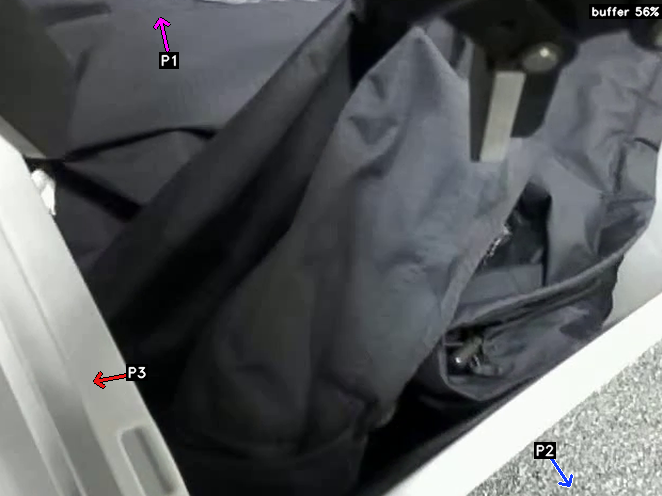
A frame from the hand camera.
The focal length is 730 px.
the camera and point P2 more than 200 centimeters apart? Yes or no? no
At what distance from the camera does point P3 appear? 20.3 centimeters
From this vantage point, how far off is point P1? 40.1 centimeters
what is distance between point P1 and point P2 101.9 centimeters
